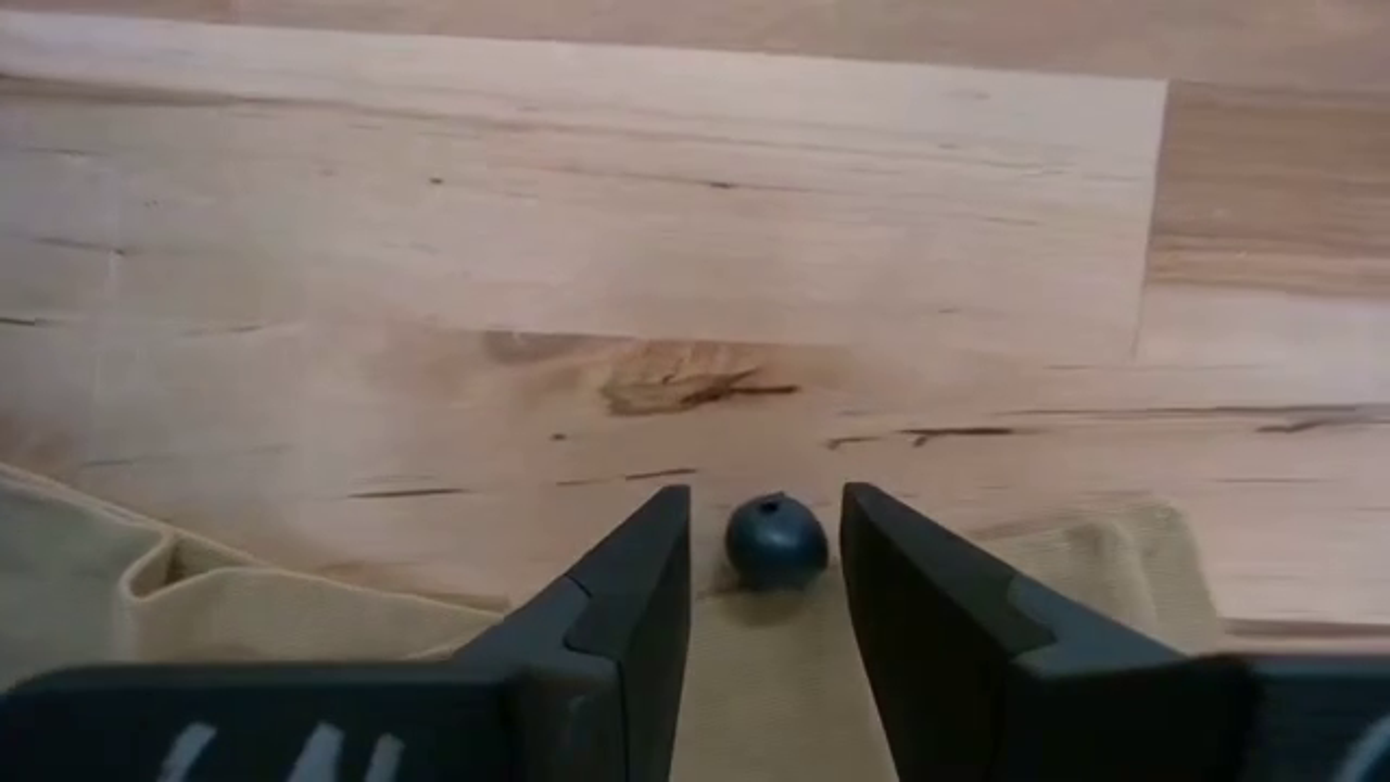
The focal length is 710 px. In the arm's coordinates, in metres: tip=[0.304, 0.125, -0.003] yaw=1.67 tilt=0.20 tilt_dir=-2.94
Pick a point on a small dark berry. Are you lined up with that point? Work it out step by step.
Small dark berry: at (774, 541)
Spot straight below the gripper: (778, 512)
Offset right in the picture ≈ 0.000 m
Offset up in the picture ≈ -0.003 m
Picture right, in the arm's axes = (cos(yaw), sin(yaw)) = (cos(1.67), sin(1.67)) = (-0.099, 0.995)
Picture up, in the arm's axes = (-sin(yaw), cos(yaw)) = (-0.995, -0.099)
Move = offset right · picture right + offset up · picture up = 0.000 · (-0.099, 0.995) + (-0.003) · (-0.995, -0.099) = (0.003, 0.000) m
Goal = tip + move = (0.304, 0.125) + (0.003, 0.000) = (0.307, 0.125) m
Distance to move = √(0.003² + 0.000²) = 0.003 m
Lined up (within 0.02 m)? 0.003 < 0.02, so yes
